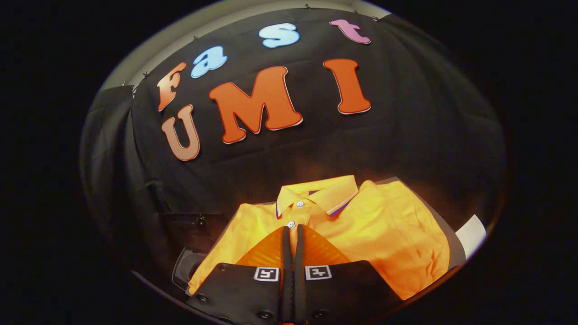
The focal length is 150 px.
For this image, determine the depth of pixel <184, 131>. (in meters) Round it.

0.64 meters, roughly.

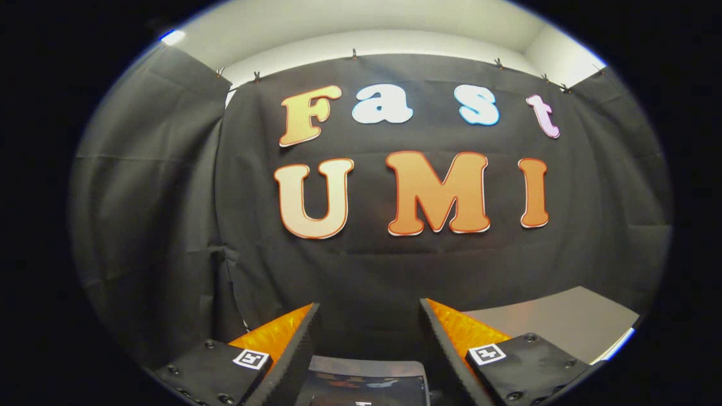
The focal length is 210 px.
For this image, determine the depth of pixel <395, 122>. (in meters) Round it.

0.75 meters, roughly.

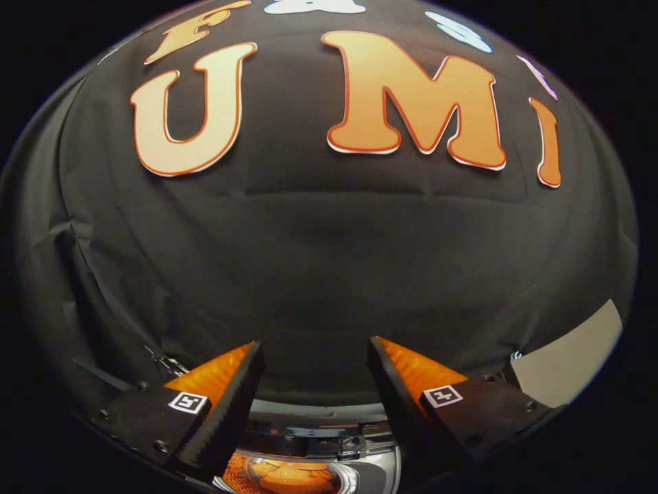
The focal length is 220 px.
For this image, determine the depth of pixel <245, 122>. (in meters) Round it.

0.30 meters, roughly.

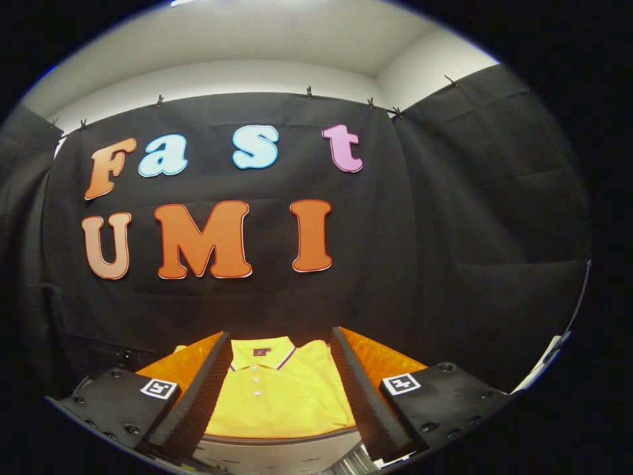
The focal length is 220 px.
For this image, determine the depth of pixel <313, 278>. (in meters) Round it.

0.87 meters, roughly.

